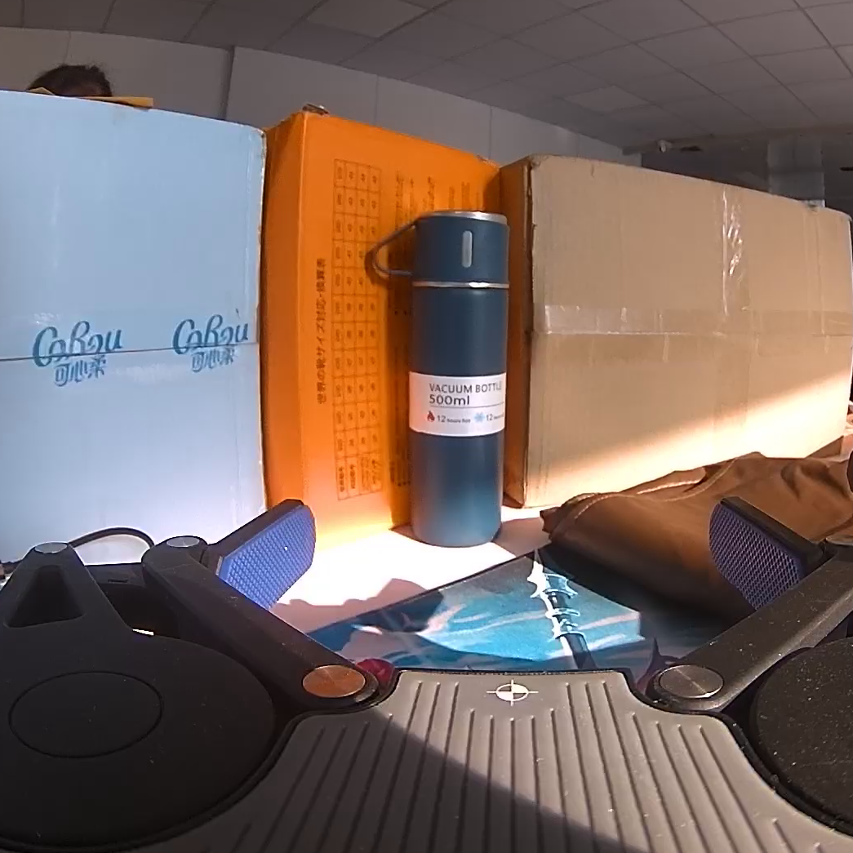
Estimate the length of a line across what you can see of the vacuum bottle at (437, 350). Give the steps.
Physical size ≈ 22.0 cm
Edges: (435, 543), (439, 211)
Apparent size = √((439 - 435)² + (543 - 211)²) = 332 px
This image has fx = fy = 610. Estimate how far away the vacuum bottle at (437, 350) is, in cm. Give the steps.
Depth = focal length · physical size / apparent size = 610 · 22.0 / 332 = 40.4 cm
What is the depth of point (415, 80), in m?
4.377
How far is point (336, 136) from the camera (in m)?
0.370
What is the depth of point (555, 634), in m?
0.280
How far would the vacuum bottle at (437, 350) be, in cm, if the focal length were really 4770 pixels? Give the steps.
Depth = focal length · physical size / apparent size = 4770 · 22.0 / 332 = 316.1 cm
